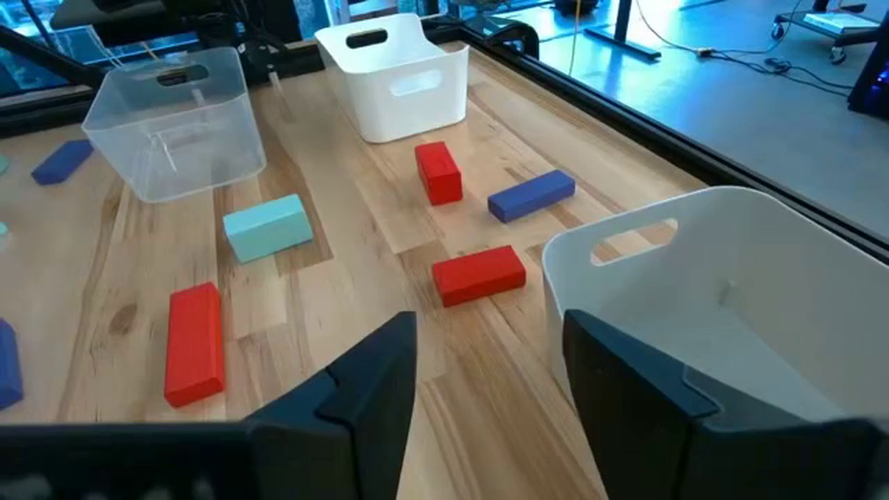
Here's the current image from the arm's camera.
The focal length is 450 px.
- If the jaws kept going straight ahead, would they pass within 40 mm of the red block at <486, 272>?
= Nope.
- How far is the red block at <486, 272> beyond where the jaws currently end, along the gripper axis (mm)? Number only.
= 189
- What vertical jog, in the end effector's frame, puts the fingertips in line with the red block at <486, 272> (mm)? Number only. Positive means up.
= -67
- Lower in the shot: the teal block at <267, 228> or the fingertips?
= The fingertips.
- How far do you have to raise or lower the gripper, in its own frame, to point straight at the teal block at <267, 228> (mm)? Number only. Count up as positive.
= -50
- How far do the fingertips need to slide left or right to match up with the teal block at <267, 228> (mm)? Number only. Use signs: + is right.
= -157
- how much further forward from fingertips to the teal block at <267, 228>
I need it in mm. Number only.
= 238
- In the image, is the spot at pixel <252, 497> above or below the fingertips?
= Below.
